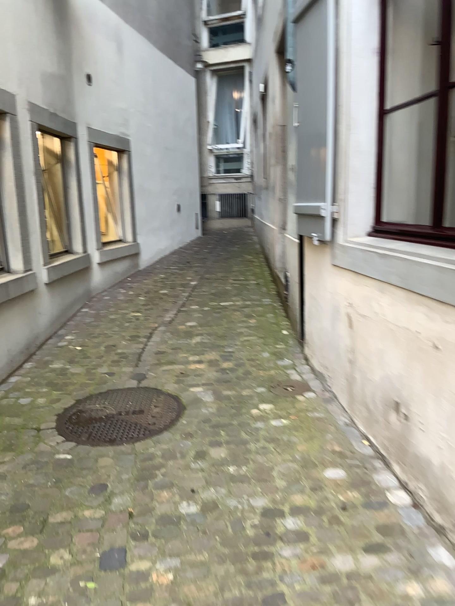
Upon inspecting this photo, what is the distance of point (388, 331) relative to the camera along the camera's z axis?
7.48ft

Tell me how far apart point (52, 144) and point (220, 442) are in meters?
3.20

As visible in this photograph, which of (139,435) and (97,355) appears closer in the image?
(139,435)

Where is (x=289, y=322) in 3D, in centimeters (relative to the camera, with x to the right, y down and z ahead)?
(55, 23, 445)

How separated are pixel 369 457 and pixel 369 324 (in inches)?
25.2

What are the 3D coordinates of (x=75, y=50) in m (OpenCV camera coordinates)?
(-1.45, -2.38, 4.88)

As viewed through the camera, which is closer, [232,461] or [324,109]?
[232,461]

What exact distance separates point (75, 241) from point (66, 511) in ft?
10.7

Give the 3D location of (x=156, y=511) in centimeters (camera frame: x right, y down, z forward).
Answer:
(-29, 90, 211)

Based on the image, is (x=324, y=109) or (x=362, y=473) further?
(x=324, y=109)

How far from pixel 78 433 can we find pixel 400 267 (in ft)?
6.18

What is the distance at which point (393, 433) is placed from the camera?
2.30 m

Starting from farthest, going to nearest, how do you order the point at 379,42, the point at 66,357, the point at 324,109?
the point at 66,357 → the point at 324,109 → the point at 379,42

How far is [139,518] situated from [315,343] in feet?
6.04

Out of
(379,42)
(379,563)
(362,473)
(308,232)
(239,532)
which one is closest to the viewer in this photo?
(379,563)

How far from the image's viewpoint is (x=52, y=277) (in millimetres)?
4285

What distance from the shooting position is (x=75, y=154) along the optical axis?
489 cm

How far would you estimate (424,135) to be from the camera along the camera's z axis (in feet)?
9.14

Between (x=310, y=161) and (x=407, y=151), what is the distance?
56cm

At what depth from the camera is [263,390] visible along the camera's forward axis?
324cm

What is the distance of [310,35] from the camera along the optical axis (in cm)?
287

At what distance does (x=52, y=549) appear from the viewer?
75.9 inches

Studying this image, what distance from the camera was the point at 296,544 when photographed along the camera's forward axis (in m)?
1.89
